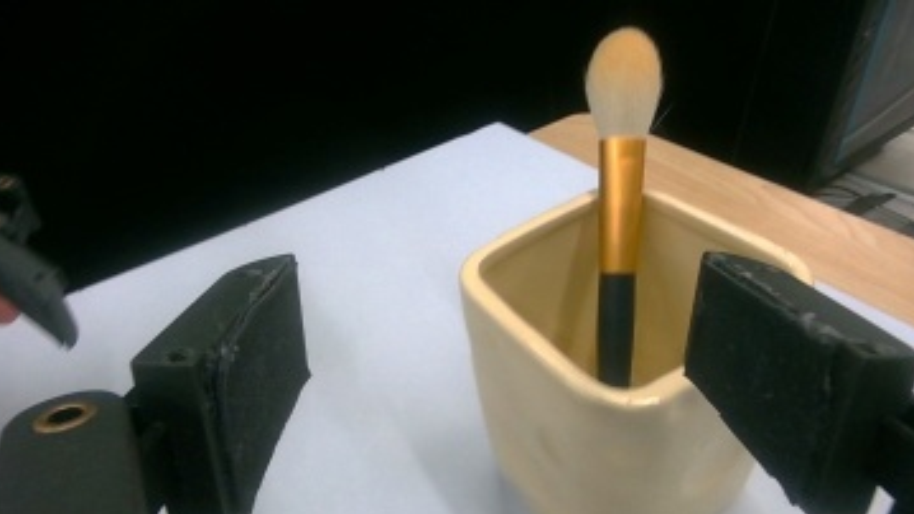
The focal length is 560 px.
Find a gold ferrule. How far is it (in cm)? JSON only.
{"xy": [622, 171], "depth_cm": 19.1}
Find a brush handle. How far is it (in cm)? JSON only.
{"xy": [617, 283], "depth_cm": 19.4}
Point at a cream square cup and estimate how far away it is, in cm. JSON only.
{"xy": [625, 461], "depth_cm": 14.7}
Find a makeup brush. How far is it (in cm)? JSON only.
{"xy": [625, 62], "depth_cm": 18.7}
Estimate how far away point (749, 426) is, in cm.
8.9
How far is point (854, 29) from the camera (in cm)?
113.8
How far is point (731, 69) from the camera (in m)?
1.185
